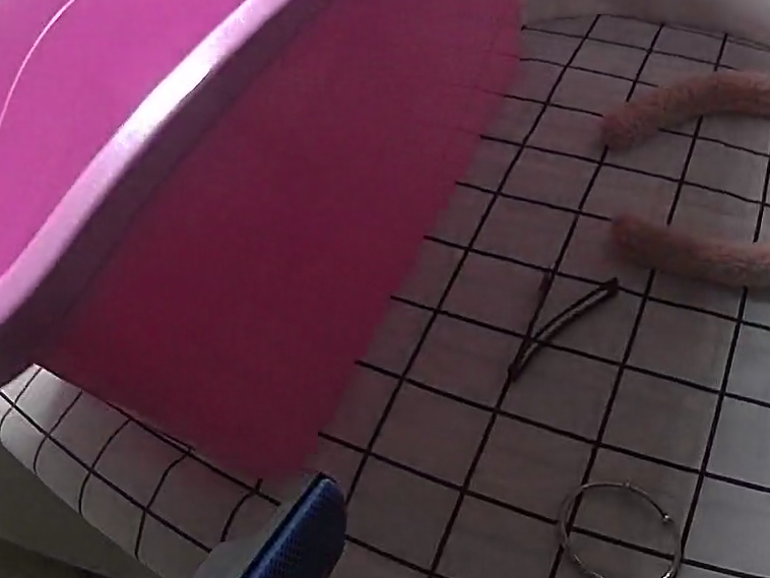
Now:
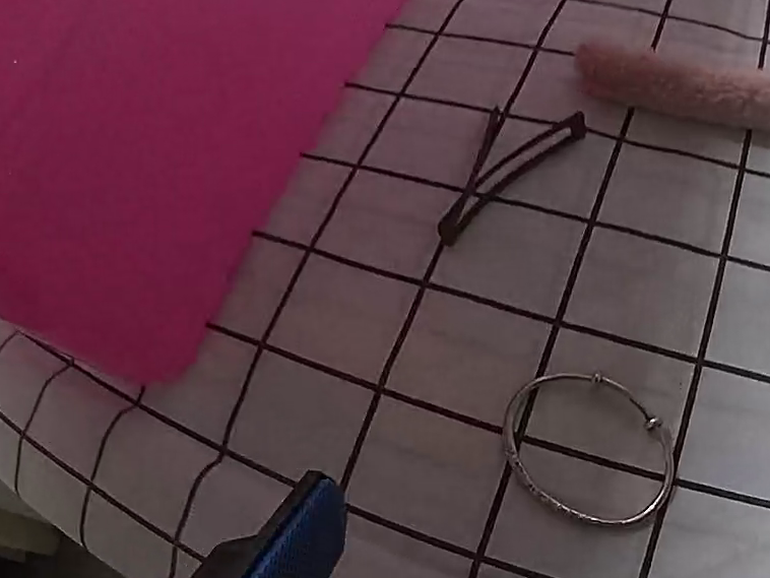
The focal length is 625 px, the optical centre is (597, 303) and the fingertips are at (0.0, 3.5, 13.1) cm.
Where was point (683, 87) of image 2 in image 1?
[694, 258]
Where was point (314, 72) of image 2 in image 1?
[402, 233]
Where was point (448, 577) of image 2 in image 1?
out of view
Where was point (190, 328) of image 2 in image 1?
[303, 434]
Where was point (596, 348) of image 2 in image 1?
[626, 463]
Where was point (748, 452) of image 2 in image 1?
[736, 539]
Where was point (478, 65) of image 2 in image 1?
[532, 226]
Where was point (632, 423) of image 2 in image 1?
[652, 519]
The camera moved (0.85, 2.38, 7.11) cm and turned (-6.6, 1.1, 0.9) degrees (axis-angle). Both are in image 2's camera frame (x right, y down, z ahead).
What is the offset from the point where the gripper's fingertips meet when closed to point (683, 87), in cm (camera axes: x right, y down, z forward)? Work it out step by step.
In image 1: (694, 258)
Lens distortion: too large to triangulate
Depth ~ 21.9 cm
Right of the camera ~ 3.1 cm
Down from the camera ~ -8.0 cm
Offset = (right, down, depth) - fingertips = (3.1, -8.0, 21.9) - (0.0, 3.5, 13.1) = (3.1, -11.5, 8.8) cm
Between the fingers? no
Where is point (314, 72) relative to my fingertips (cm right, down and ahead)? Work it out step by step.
In image 1: (402, 233)
Lens distortion: too large to triangulate
Depth ~ 21.0 cm
Right of the camera ~ -10.9 cm
Down from the camera ~ -8.9 cm
Offset = (right, down, depth) - fingertips = (-10.9, -8.9, 21.0) - (0.0, 3.5, 13.1) = (-10.9, -12.4, 7.9) cm
Between the fingers? no
